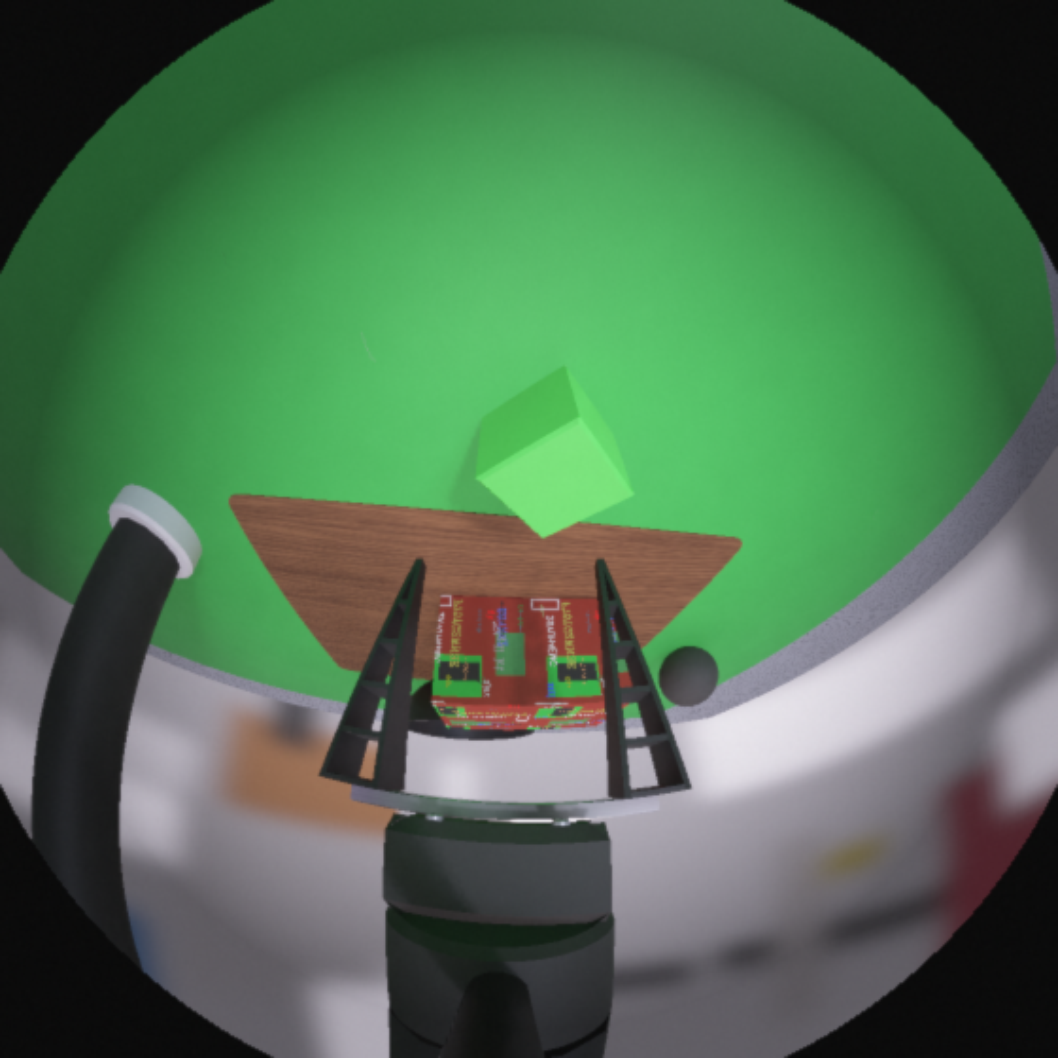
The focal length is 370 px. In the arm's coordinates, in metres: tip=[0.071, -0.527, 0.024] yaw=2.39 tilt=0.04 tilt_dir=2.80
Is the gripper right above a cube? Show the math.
Cube: pixel (550, 456)
Spot straight below the gripper: (508, 485)
Gap right in the image ≈ 0.015 m
Gap up in the image ≈ 0.048 m
Image right, in the arm's axes = (cos(yaw), sin(yaw)) = (cos(2.39), sin(2.39)) = (-0.731, 0.683)
Image up, in the arm's axes = (-sin(yaw), cos(yaw)) = (-0.683, -0.731)
Move = gap right × image right + gap up × image up = 0.015 × (-0.731, 0.683) + 0.048 × (-0.683, -0.731) = (-0.044, -0.025) m
New position = tip + move = (0.071, -0.527) + (-0.044, -0.025) = (0.027, -0.552) m
Distance to move = √((-0.044)² + (-0.025)²) = 0.051 m
Lined up (within 0.02 m)? 0.051 ≥ 0.02, so no
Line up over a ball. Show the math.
Ball: pixel (688, 677)
Spot straight below the gripper: (508, 485)
Gap right in the image ≈ 0.162 m
Gap up in the image ≈ -0.217 m
Image right, in the arm's axes = (cos(yaw), sin(yaw)) = (cos(2.39), sin(2.39)) = (-0.731, 0.683)
Image up, in the arm's axes = (-sin(yaw), cos(yaw)) = (-0.683, -0.731)
Move = gap right × image right + gap up × image up = 0.162 × (-0.731, 0.683) + (-0.217) × (-0.683, -0.731) = (0.030, 0.269) m
New position = tip + move = (0.071, -0.527) + (0.030, 0.269) = (0.101, -0.258) m
Distance to move = √(0.030² + 0.269²) = 0.271 m
Lined up before moving (within 0.02 m)? 0.271 ≥ 0.02, so no
